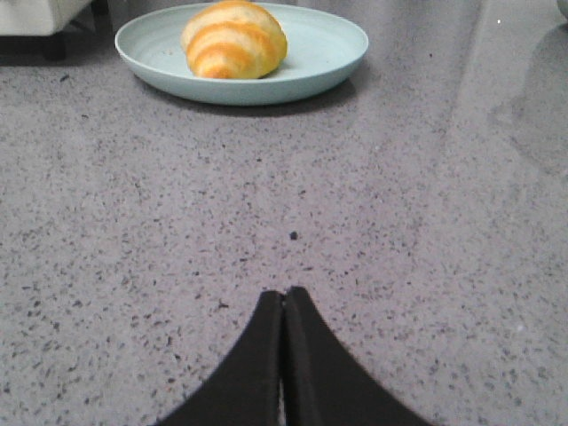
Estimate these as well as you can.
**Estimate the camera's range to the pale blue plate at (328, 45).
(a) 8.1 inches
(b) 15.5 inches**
(b)

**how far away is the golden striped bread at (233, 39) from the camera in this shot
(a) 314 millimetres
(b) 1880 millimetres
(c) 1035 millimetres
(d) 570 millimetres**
(a)

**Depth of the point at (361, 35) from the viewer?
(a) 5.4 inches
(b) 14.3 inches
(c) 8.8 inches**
(b)

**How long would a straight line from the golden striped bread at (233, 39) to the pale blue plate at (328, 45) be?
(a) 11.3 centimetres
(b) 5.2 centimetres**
(a)

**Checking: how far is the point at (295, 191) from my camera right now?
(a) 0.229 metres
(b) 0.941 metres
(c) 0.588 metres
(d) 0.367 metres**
(a)

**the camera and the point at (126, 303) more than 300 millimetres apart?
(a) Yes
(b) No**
(b)

